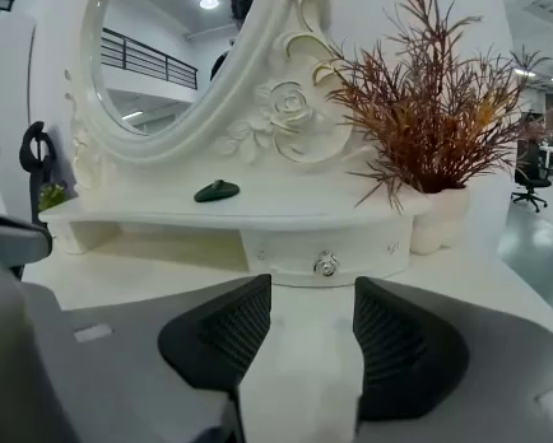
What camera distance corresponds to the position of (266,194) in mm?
213

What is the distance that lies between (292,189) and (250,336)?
162mm

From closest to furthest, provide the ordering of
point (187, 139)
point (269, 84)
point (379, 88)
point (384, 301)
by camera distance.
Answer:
1. point (384, 301)
2. point (379, 88)
3. point (269, 84)
4. point (187, 139)

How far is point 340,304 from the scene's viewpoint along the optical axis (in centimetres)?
17.1

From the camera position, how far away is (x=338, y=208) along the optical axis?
15.2 cm

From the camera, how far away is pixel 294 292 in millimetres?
198

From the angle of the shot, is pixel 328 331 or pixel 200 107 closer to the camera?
pixel 328 331

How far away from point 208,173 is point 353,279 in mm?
256

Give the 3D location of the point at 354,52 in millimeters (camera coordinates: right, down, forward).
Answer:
(95, -221, 178)

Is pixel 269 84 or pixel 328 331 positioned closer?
pixel 328 331

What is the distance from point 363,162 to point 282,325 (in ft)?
0.712

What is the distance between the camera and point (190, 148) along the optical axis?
28.0 centimetres

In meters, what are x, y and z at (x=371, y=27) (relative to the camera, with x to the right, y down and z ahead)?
(0.116, -0.260, 0.155)

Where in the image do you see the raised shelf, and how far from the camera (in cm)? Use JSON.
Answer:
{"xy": [167, 211], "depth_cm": 21.2}

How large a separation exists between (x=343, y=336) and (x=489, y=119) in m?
0.246

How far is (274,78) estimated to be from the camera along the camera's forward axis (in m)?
0.213

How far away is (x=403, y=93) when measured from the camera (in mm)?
135

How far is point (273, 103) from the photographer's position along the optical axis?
0.737 ft

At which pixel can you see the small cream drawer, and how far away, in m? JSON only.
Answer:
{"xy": [321, 250], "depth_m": 0.173}
